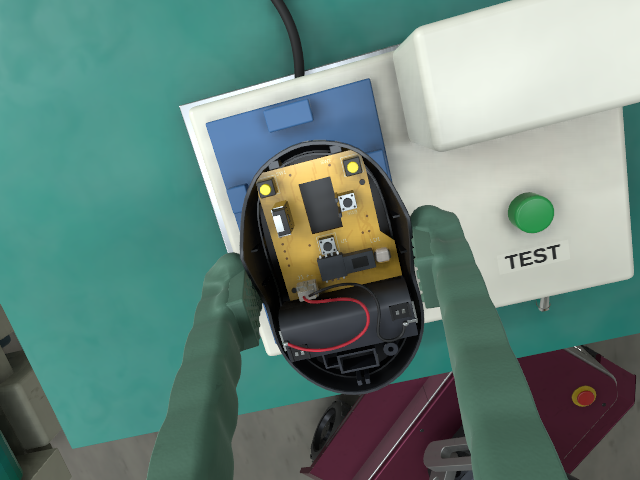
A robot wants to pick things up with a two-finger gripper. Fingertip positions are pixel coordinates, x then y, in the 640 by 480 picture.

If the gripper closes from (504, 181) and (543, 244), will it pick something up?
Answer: Yes

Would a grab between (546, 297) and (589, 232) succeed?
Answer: No

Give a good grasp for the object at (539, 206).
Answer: [[506, 245], [551, 176]]

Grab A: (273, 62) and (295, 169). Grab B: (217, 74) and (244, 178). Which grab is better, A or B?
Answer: A

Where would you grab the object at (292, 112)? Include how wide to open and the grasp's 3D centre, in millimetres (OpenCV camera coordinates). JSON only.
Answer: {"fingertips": [[281, 82], [298, 147]], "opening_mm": 34, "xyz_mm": [-16, -65, 232]}

